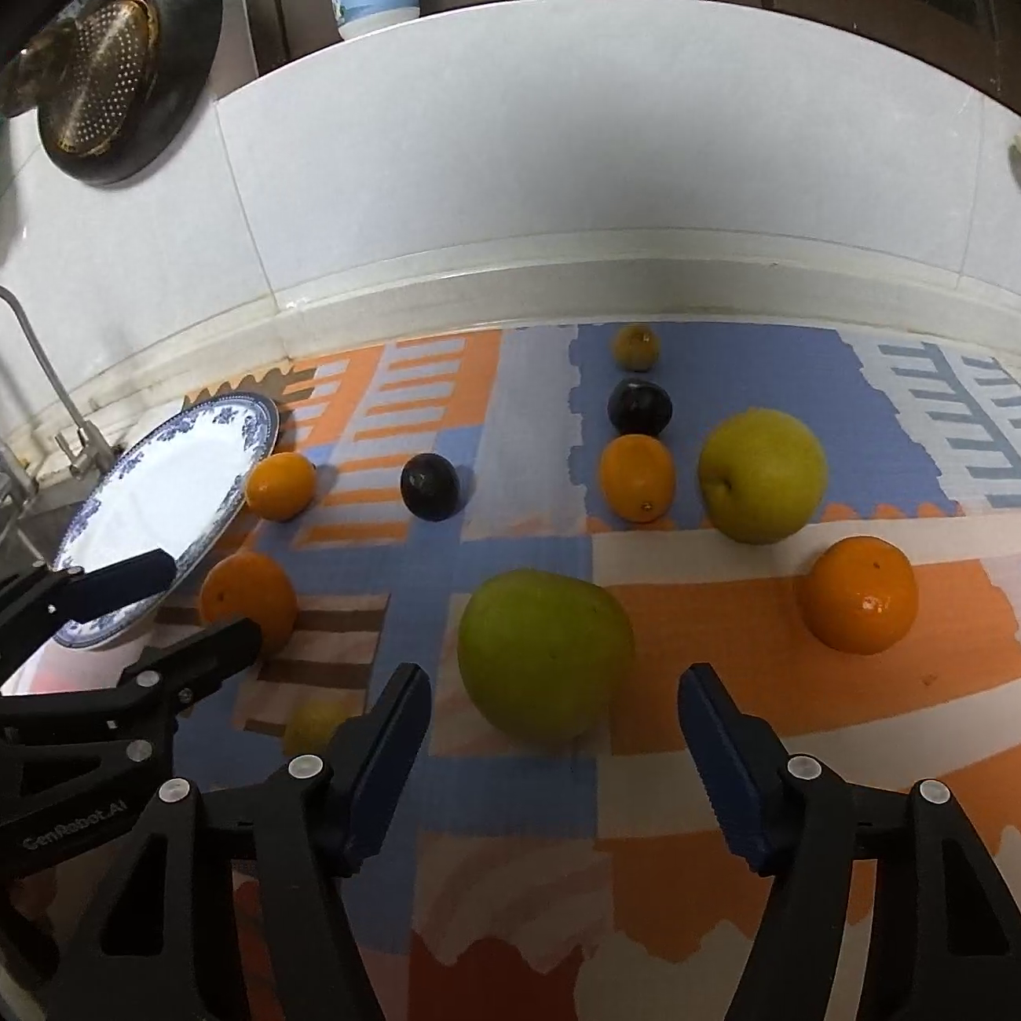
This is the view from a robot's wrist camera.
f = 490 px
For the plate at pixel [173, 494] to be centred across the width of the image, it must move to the right.
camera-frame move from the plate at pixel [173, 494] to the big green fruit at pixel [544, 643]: 24 centimeters to the right, 5 centimeters down and 13 centimeters back
